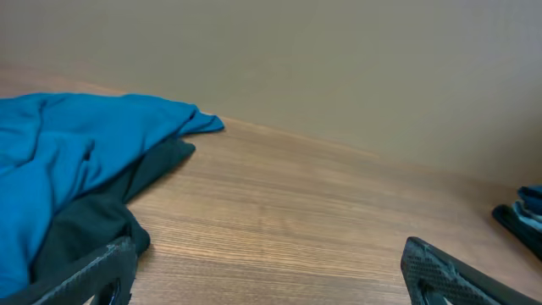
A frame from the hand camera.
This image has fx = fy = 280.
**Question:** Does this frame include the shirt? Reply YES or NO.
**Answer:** YES.

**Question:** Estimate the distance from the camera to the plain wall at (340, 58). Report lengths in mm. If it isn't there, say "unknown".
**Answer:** 579 millimeters.

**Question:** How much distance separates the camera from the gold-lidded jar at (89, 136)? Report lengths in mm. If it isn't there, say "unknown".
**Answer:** unknown

